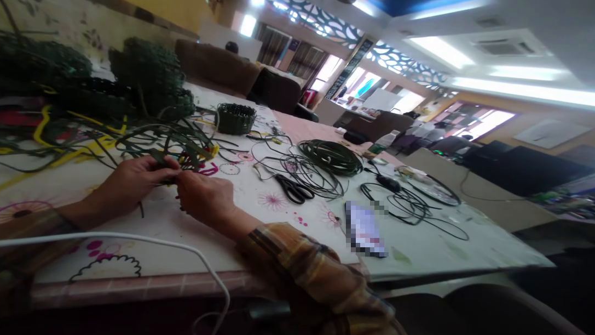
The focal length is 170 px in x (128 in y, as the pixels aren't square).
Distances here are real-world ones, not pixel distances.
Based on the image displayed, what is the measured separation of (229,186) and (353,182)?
20.94 inches

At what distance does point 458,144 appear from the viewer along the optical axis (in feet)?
11.741

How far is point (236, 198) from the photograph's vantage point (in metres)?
0.360

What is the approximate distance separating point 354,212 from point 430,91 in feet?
28.785

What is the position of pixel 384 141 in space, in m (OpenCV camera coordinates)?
(0.425, -0.174, 0.969)

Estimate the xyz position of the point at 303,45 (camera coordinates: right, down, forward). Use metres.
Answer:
(0.133, -4.236, 4.488)

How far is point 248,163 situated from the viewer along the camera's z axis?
0.481 metres

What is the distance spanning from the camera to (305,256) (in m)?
0.243

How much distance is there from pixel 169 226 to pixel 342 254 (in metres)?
0.332

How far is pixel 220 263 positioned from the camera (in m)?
0.237

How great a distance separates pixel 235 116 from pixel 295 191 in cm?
38.0

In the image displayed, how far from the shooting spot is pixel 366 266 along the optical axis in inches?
14.65

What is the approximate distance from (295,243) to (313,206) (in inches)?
8.03

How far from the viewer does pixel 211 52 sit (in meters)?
1.248

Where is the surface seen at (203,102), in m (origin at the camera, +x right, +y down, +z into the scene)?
(-0.423, -0.391, 0.699)

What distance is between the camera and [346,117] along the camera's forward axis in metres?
3.886

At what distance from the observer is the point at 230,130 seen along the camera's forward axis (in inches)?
22.65
